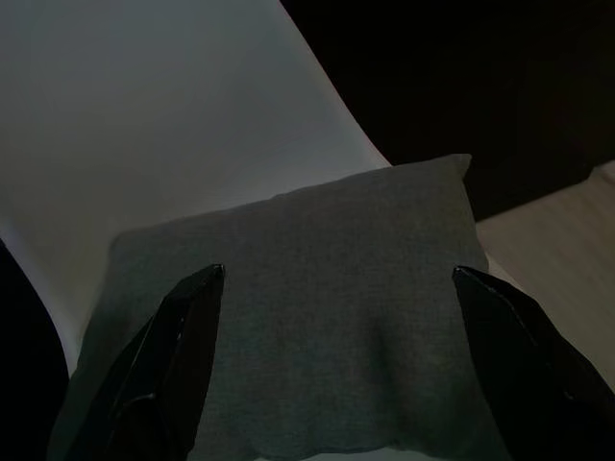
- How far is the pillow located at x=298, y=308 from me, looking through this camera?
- 284 millimeters.
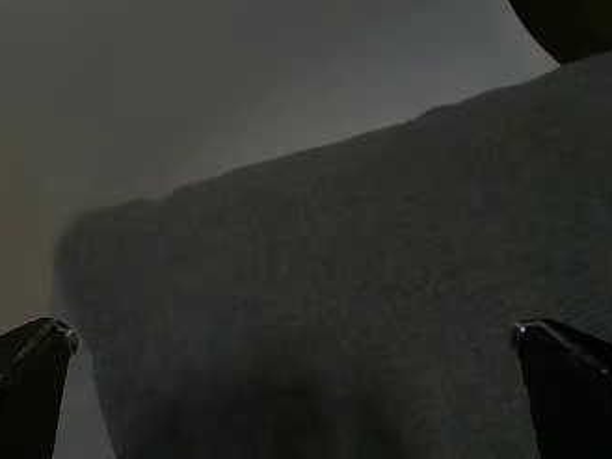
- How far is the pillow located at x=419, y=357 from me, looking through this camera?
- 295 millimeters.
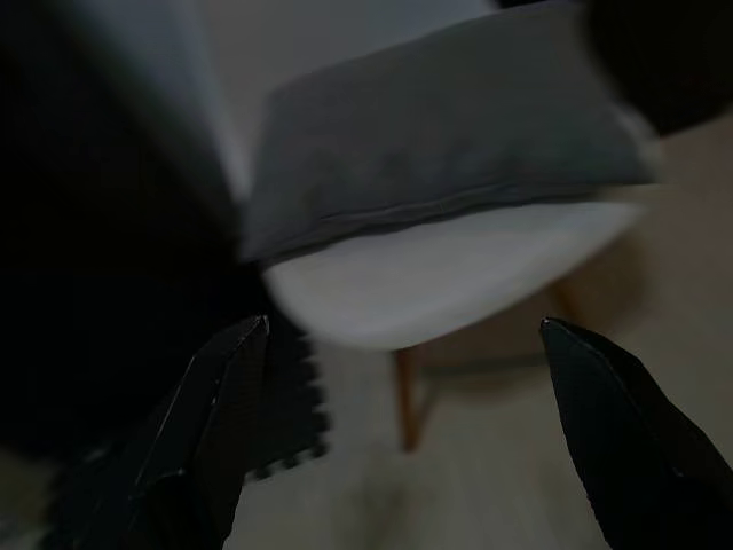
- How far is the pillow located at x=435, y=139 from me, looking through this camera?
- 426 millimeters.
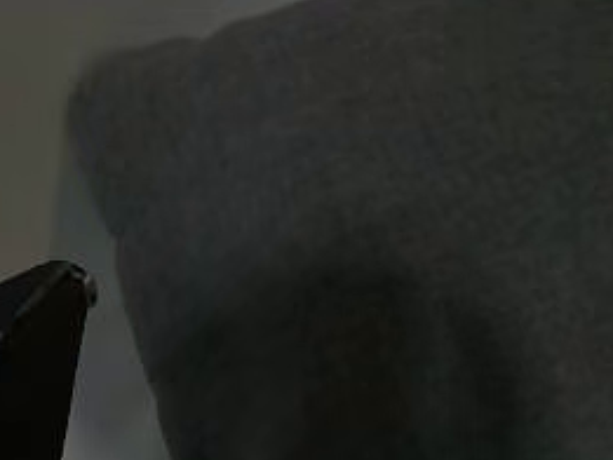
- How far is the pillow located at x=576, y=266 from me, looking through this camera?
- 279 millimeters.
